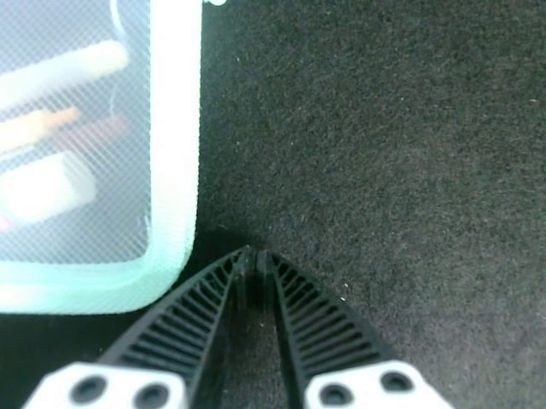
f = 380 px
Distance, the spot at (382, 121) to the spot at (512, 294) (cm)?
Around 7.7 cm, point to point.

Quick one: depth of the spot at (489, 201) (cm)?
Roughly 14.0 cm from the viewpoint.

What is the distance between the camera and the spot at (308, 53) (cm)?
Approximately 14.9 cm.

